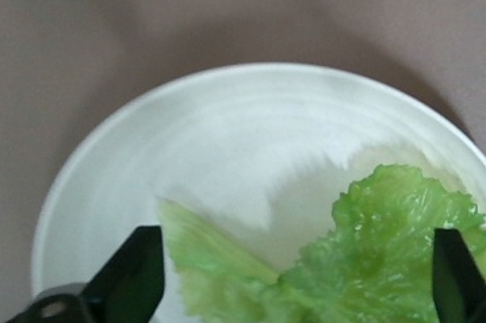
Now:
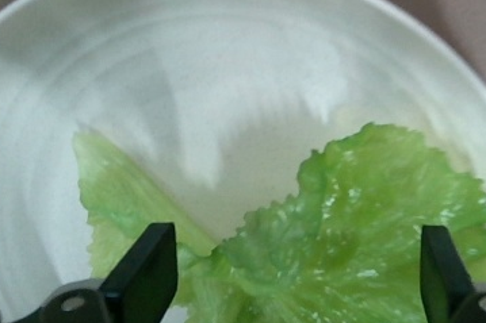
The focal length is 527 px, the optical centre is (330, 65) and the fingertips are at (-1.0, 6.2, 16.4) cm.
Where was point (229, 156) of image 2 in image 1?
[276, 204]
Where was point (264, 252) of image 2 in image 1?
[317, 275]
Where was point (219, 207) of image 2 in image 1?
[275, 244]
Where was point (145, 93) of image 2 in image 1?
[205, 167]
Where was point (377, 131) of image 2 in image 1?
[385, 170]
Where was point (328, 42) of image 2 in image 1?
[339, 109]
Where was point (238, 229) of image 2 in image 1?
[296, 261]
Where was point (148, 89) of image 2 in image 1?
[207, 164]
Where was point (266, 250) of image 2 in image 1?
[318, 273]
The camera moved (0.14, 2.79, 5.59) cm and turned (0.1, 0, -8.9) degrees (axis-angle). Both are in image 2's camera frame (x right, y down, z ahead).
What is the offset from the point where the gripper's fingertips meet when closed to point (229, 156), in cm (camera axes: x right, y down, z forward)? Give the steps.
In image 1: (276, 204)
Lens distortion: small
Without the rotation = (276, 204) rotated by (-0.1, 0, 8.9) degrees = (255, 195)
Disparity in y = 195 - 156 = 39 px
Pixels from centre = 195 - 65 = 130 px
Depth = (focal length * move down - pixels from centre * move ahead) / disparity = (527 * 2.79 - 130 * 5.59) / 39 = (1470.33 - 726.7) / 39 = 743.63 / 39 = 19.1 cm
Right of the camera = (x - centre x) * depth / focal length = (229 - 330) * 19.1 / 527 = -3.7 cm
Down from the camera = (y - centre y) * depth / focal length = (156 - 65) * 19.1 / 527 = 3.3 cm
From the fingertips = (right, down, depth) - fingertips = (-3.7, 3.3, 19.1) - (-1.0, 6.2, 16.4) = (-2.7, -2.9, 2.7) cm
Between the fingers? no
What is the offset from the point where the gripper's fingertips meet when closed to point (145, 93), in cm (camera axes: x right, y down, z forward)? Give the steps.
In image 1: (205, 167)
Lens distortion: small
Without the rotation = (205, 167) rotated by (-0.1, 0, 8.9) degrees = (191, 147)
Disparity in y = 147 - 93 = 54 px
Pixels from centre = 147 - 65 = 82 px
Depth = (focal length * move down - pixels from centre * move ahead) / disparity = (527 * 2.79 - 82 * 5.59) / 54 = (1470.33 - 458.38) / 54 = 1011.95 / 54 = 18.7 cm
Right of the camera = (x - centre x) * depth / focal length = (145 - 330) * 18.7 / 527 = -6.6 cm
Down from the camera = (y - centre y) * depth / focal length = (93 - 65) * 18.7 / 527 = 1.0 cm
From the fingertips = (right, down, depth) - fingertips = (-6.6, 1.0, 18.7) - (-1.0, 6.2, 16.4) = (-5.6, -5.2, 2.3) cm
Between the fingers? no
